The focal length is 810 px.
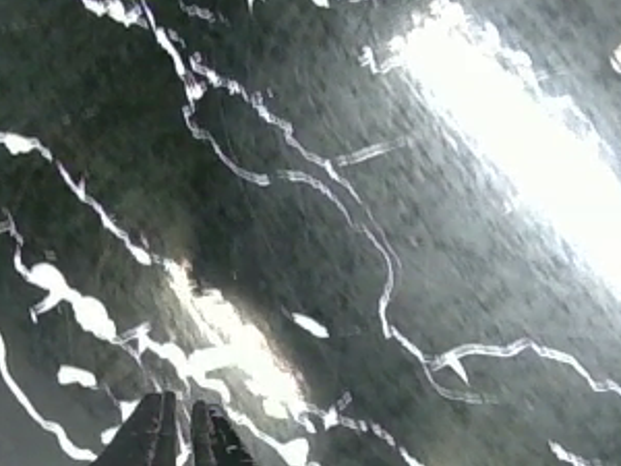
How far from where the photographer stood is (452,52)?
0.691 feet

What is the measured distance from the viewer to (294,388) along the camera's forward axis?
0.23 m

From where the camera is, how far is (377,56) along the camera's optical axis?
0.690 feet

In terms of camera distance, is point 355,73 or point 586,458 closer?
point 355,73

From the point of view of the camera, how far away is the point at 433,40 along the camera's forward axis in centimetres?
21.0

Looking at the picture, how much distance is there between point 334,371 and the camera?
8.99 inches

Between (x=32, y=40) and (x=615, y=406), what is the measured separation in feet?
0.61

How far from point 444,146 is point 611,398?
0.09 meters

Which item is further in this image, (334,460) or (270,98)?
(334,460)

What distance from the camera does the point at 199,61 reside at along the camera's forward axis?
0.685 feet

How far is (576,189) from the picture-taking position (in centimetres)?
21.9

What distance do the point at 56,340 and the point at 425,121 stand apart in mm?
117

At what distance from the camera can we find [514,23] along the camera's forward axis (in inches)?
8.25

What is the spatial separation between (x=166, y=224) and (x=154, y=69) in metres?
0.04

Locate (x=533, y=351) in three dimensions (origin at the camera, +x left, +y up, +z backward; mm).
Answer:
(-60, -33, -229)

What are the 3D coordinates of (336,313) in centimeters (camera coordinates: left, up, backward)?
(-0.7, -2.2, -22.5)

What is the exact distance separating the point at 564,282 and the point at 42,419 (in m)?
0.15

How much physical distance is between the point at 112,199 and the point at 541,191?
0.11 m

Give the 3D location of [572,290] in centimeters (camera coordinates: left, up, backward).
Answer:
(-6.9, -1.6, -22.5)

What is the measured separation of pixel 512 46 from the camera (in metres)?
0.21

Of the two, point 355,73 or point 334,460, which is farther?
point 334,460
